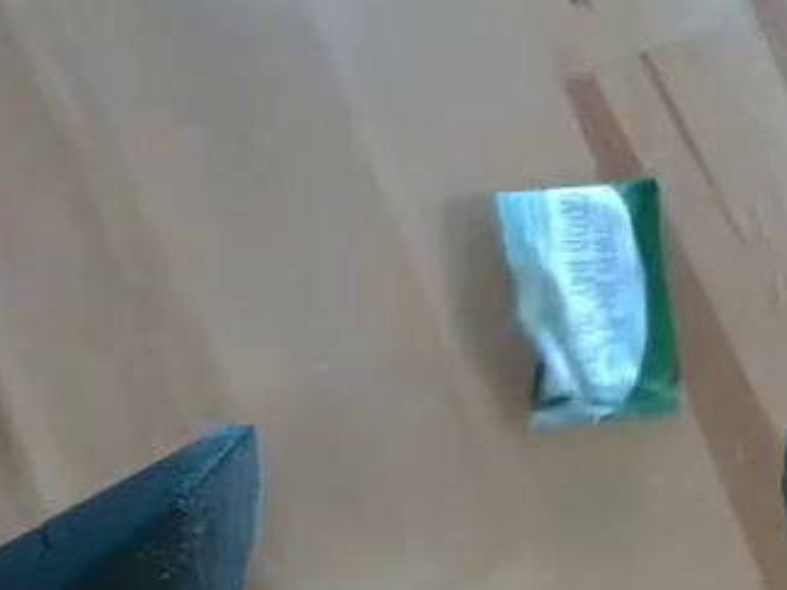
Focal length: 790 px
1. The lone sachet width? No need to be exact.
3 cm
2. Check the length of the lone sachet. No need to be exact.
5 cm
